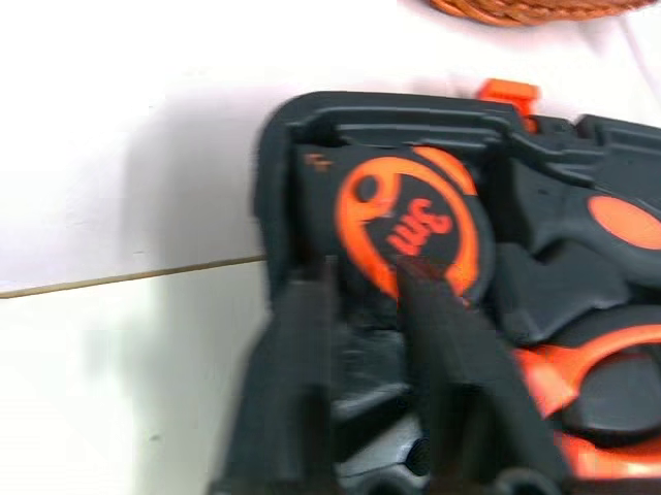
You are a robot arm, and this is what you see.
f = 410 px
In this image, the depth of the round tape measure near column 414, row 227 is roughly 114 mm.
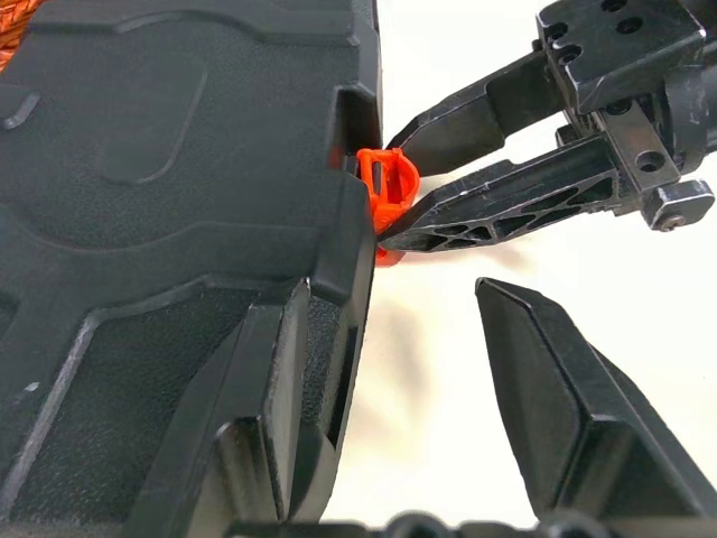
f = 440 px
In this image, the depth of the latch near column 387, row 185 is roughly 149 mm.
